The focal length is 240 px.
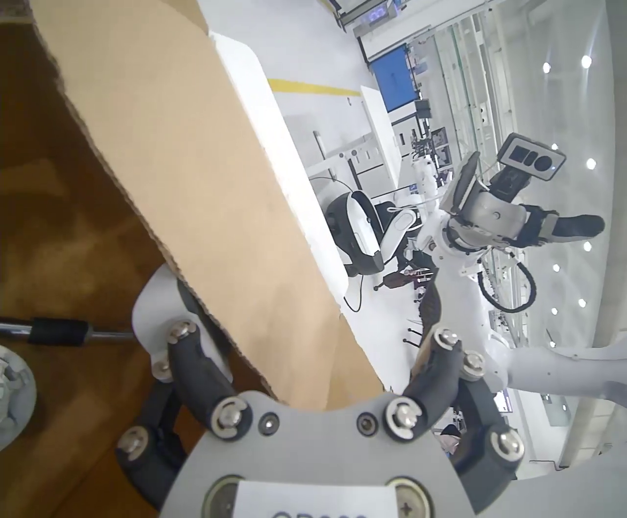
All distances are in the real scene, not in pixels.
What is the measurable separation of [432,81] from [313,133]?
4.61 metres

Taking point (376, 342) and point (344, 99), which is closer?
point (376, 342)

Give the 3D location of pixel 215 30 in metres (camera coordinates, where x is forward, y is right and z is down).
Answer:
(1.312, -0.626, -1.377)

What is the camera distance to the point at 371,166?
2815 mm

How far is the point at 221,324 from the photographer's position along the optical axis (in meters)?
0.09

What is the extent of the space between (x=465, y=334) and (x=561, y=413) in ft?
21.14

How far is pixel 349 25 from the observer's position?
4191 mm

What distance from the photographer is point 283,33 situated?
2.07 meters

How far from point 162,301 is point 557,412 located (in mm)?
6489

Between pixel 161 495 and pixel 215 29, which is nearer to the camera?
pixel 161 495

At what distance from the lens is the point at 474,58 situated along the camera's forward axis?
14.961ft

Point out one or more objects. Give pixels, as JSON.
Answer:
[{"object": "metal rod", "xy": [54, 332]}]

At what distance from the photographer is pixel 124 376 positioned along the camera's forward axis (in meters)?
0.19

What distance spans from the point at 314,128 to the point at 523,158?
91.78 inches

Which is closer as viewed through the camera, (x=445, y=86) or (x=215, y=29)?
(x=215, y=29)

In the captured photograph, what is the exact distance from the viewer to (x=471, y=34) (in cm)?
435.3

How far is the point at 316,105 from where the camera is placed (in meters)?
2.40

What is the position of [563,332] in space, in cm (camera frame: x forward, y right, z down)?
(438.4, 499.3, 149.0)
